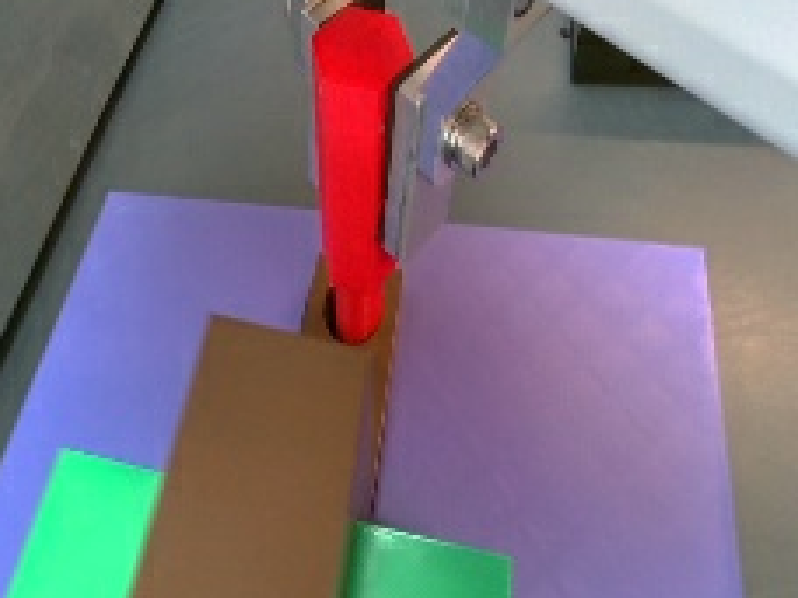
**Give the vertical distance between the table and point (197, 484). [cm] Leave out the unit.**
12.8

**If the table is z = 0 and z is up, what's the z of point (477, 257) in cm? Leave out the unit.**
5.3

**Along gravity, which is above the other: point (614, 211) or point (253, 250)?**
point (253, 250)

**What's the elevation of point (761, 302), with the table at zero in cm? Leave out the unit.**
0.0

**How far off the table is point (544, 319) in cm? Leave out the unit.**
5.3

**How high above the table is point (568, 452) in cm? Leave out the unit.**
5.3

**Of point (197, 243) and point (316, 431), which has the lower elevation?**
point (197, 243)

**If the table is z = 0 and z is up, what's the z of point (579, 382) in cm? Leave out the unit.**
5.3

